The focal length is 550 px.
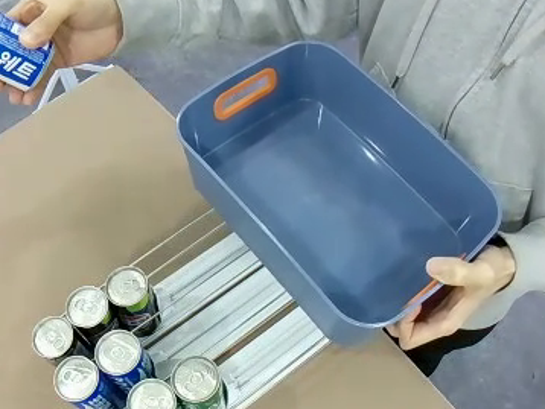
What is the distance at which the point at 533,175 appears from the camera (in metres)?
0.523

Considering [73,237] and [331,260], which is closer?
[331,260]

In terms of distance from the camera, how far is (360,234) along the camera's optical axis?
1.820 ft

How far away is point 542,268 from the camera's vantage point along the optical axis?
0.486 metres

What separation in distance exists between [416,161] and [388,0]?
0.178 meters

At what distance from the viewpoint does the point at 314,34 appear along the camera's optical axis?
0.643 meters

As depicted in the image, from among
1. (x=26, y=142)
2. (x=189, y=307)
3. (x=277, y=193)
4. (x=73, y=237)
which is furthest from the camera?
(x=26, y=142)

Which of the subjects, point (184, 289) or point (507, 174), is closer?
point (507, 174)

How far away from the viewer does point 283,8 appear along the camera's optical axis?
0.609m

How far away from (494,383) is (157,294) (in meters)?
1.277

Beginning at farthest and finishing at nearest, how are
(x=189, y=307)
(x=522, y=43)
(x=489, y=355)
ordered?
(x=489, y=355) > (x=189, y=307) > (x=522, y=43)

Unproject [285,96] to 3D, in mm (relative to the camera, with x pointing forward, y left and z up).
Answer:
(619, -16, 124)

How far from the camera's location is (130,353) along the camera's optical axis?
1.820 feet

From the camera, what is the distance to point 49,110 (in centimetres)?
93.3

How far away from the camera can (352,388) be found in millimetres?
678

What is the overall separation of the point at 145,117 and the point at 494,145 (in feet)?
1.954

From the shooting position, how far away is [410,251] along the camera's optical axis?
0.545 meters

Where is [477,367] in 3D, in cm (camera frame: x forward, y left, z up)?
(160.2, -65.8, -49.6)

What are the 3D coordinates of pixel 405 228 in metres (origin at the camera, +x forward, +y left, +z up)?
(0.559, -0.138, -0.023)

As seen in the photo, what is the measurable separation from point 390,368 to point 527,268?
27.8 centimetres

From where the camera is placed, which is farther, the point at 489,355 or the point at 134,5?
the point at 489,355

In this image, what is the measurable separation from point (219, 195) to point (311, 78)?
0.190 metres

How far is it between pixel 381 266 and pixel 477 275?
109mm
